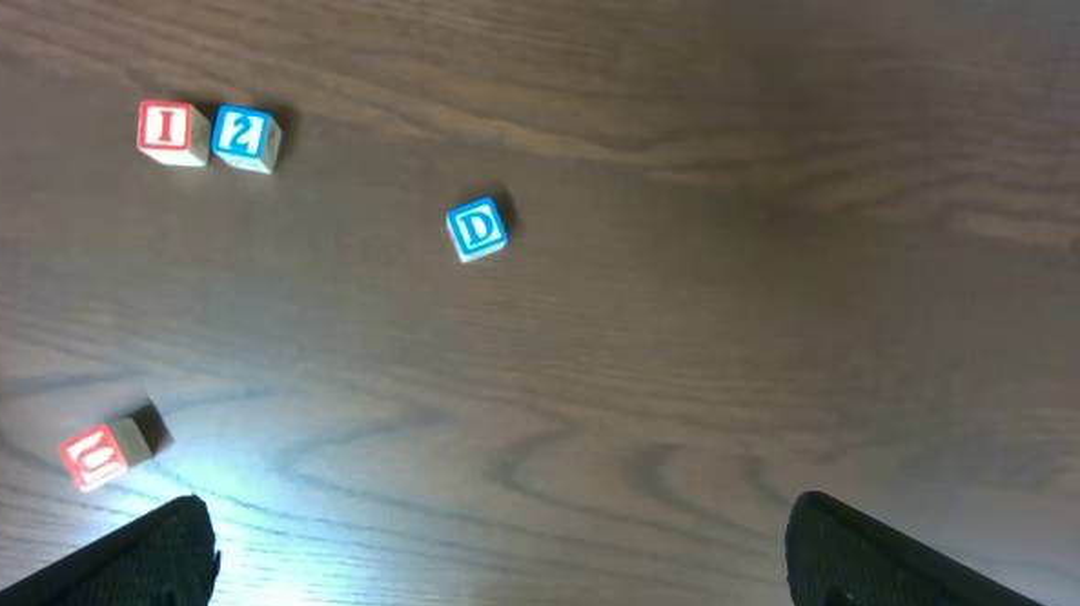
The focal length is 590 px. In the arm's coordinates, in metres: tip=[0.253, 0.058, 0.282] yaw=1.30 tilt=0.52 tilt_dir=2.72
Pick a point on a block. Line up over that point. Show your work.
Block: at (172, 124)
Where the gripper would land: (454, 415)
Gap right in the picture ≈ -0.172 m
Gap up in the picture ≈ 0.173 m
Picture right, in the arm's axes = (cos(yaw), sin(yaw)) = (cos(1.30), sin(1.30)) = (0.267, 0.964)
Picture up, in the arm's axes = (-sin(yaw), cos(yaw)) = (-0.964, 0.267)
Move = gap right × picture right + gap up × picture up = -0.172 × (0.267, 0.964) + 0.173 × (-0.964, 0.267) = (-0.213, -0.120) m
New position = tip + move = (0.253, 0.058) + (-0.213, -0.120) = (0.040, -0.062) m
Length of the move = √((-0.213)² + (-0.120)²) = 0.244 m
Lined up before the move (within 0.02 m)? 0.244 ≥ 0.02, so no
